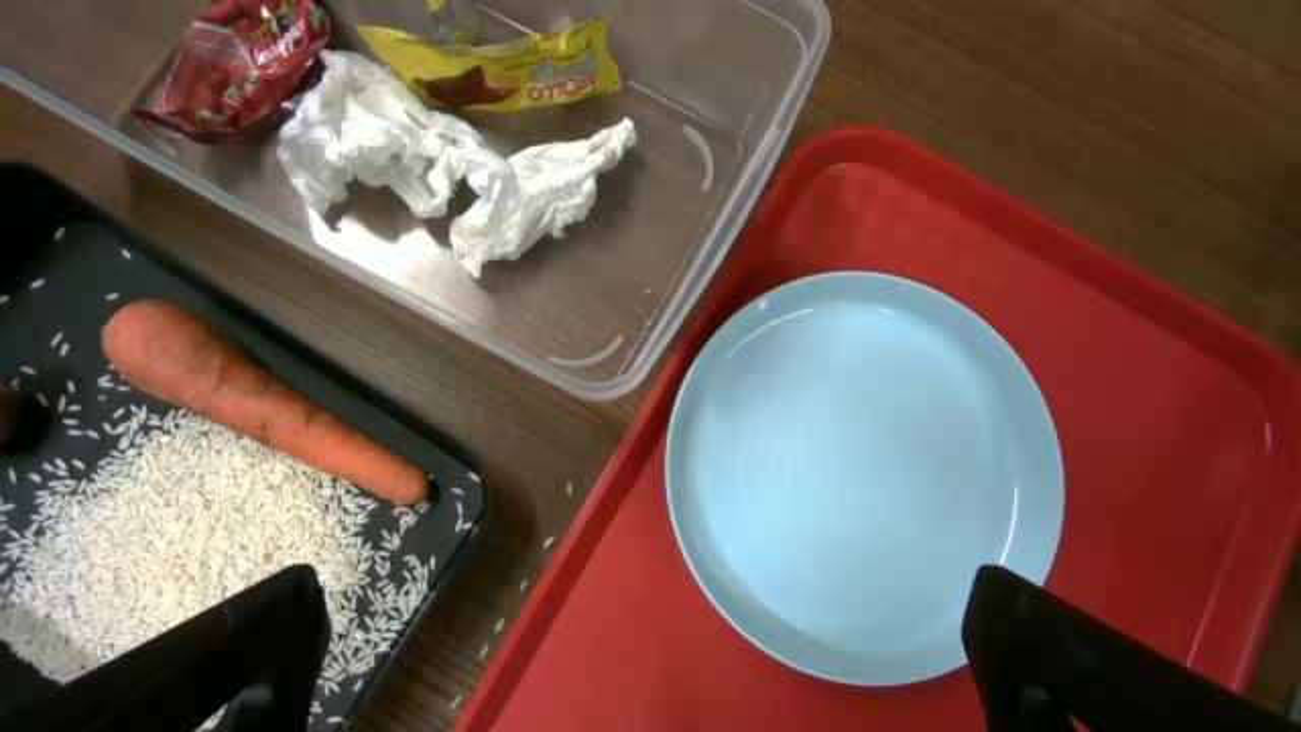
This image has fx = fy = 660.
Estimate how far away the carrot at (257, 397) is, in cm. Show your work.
True size: about 14.8 cm
Edges: (107, 322), (425, 481)
Size in the image = sqrt((425 - 107)^2 + (481 - 322)^2) = 356 px
Distance from the camera = focal length * true size / size in the image = 660 * 14.8 / 356 = 27.4 cm
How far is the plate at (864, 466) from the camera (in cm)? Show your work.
True size: about 18.6 cm
Edges: (723, 616), (997, 335)
Size in the image = sqrt((997 - 723)^2 + (616 - 335)^2) = 392 px
Distance from the camera = focal length * true size / size in the image = 660 * 18.6 / 392 = 31.3 cm
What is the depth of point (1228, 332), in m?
0.333
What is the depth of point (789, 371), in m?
0.323
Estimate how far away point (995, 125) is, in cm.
36.6
